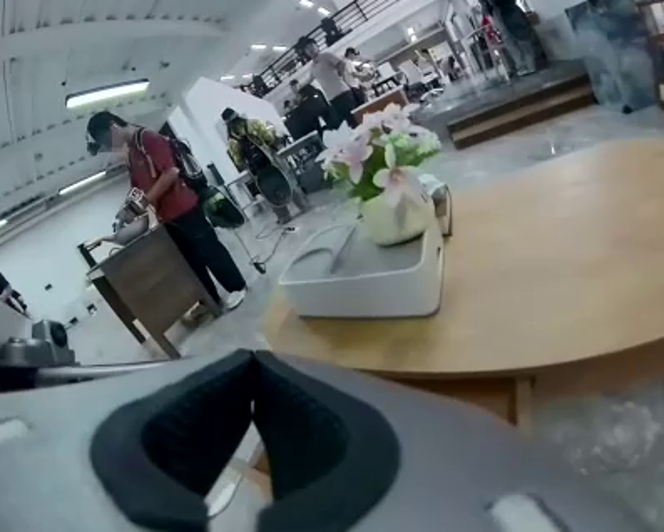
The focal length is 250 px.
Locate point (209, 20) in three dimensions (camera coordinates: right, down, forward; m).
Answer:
(-1.397, -3.273, 2.121)

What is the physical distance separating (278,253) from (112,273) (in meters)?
1.354

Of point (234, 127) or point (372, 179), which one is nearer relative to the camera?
point (372, 179)

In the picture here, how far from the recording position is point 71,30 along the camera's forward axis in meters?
0.787

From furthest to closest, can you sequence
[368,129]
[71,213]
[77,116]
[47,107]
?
[71,213]
[77,116]
[47,107]
[368,129]

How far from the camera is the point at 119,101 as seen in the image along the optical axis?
2.389 m

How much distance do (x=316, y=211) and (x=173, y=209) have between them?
1.666m

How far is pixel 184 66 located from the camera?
274.1cm

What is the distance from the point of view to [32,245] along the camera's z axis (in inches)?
99.66

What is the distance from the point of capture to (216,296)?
1.707m

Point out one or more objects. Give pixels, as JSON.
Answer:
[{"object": "table", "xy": [587, 268]}]

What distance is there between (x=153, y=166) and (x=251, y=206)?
9.990 ft

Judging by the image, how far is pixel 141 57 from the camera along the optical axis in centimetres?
190.6

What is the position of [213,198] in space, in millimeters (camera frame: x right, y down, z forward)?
(-778, -446, 1499)

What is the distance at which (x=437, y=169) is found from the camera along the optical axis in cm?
213.1

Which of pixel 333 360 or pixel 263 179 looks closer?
pixel 333 360

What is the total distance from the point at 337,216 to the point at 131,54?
3.220 metres

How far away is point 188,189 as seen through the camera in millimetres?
1338
